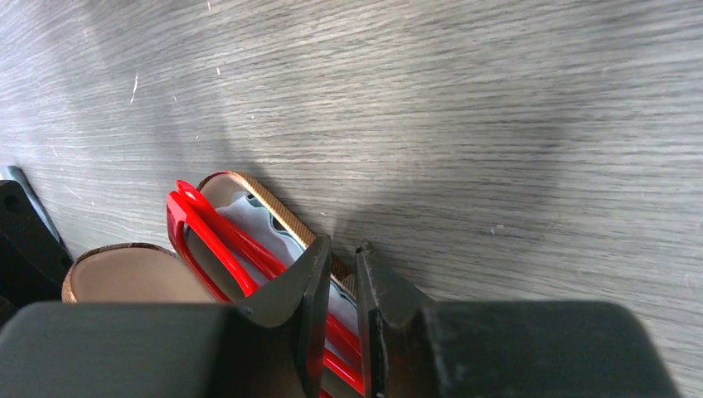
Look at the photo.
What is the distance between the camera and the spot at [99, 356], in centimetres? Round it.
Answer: 3cm.
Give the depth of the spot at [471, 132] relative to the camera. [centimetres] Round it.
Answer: 11cm.
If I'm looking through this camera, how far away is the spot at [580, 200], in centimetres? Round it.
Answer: 10cm.
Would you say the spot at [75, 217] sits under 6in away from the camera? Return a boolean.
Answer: False
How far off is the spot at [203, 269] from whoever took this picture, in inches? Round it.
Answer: 6in.
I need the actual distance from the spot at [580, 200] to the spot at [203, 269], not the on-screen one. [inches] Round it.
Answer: 6in.
